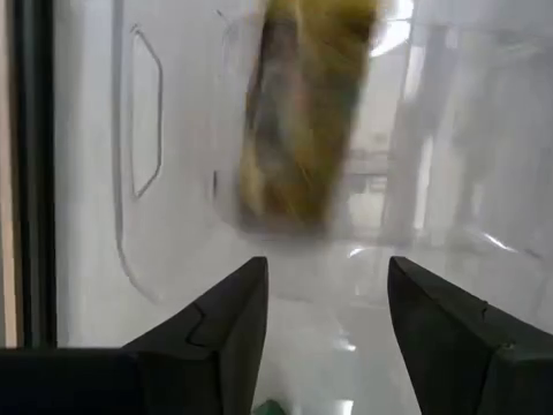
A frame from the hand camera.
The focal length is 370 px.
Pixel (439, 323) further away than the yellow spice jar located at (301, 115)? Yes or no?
No
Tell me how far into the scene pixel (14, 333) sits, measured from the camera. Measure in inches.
Approximately 11.2 inches.
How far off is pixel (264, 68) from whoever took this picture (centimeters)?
Looks like 24.3 centimeters.
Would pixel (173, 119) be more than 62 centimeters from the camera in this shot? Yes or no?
No
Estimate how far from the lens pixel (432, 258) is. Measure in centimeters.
It's roughly 25.5 centimeters from the lens.
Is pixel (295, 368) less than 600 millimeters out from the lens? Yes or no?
Yes
